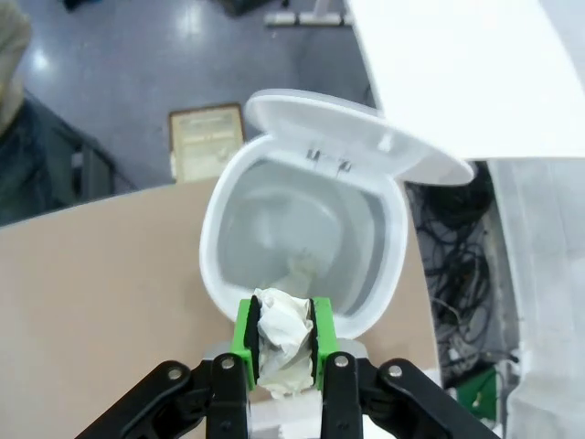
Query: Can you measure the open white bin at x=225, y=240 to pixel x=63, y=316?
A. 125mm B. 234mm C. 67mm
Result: B
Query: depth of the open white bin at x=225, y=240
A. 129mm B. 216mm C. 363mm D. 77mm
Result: B
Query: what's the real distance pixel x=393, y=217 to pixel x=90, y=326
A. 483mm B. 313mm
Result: B
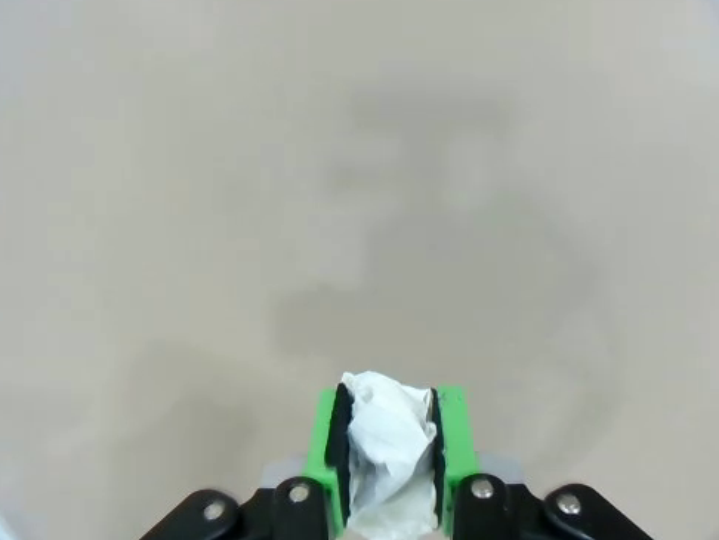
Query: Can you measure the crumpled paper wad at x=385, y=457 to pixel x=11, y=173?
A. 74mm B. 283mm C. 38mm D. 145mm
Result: B
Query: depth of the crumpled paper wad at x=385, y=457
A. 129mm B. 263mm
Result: A
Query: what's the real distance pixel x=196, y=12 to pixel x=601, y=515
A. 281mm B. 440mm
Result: A
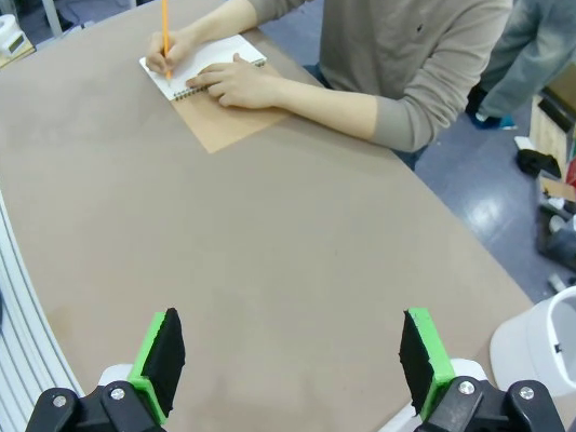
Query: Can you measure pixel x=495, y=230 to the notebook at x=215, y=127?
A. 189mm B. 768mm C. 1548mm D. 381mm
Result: C
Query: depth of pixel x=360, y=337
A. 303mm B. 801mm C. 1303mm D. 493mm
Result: D
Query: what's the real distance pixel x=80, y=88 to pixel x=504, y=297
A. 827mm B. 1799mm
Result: A
